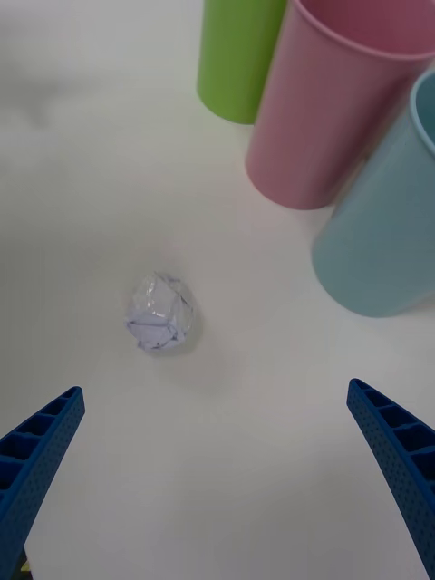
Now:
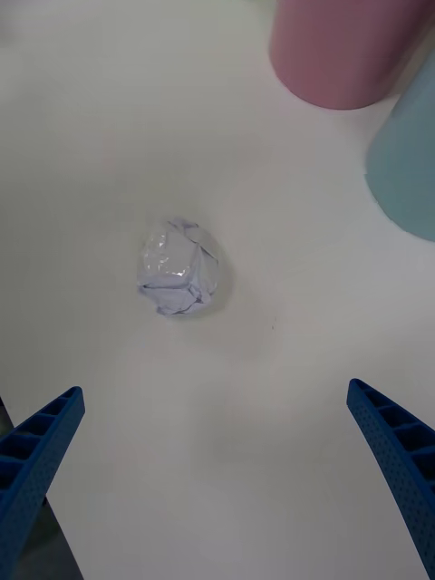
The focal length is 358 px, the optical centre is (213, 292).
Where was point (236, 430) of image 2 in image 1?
[193, 454]
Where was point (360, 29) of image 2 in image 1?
[308, 159]
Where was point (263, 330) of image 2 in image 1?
[222, 371]
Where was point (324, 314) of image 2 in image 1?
[273, 363]
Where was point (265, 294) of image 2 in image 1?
[226, 342]
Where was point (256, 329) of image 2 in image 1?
[217, 370]
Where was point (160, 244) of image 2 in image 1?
[150, 290]
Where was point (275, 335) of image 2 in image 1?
[232, 376]
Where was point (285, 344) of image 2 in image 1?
[239, 384]
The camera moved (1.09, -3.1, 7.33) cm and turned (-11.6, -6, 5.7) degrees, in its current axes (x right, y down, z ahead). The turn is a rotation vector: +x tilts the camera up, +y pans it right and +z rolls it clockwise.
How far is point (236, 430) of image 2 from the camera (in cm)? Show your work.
Match in image 1: (193, 454)
Lens distortion: small
With the camera's turn undone = (193, 454) rotated by (11.6, 6, -5.7) degrees = (242, 373)
Parallax in y = 373 - 430 = -57 px
Pixels from centre = 373 - 292 = 81 px
Depth = (focal length × move down - pixels from centre × move ahead) / parallax = (358 × (-3.1) - 81 × 7.33) / (-57) = (-1109.8 - 593.73) / (-57) = -1703.53 / (-57) = 29.9 cm
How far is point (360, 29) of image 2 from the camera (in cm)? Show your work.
Match in image 1: (308, 159)
Lens distortion: too large to triangulate
Depth by eye ≈ 29.2 cm
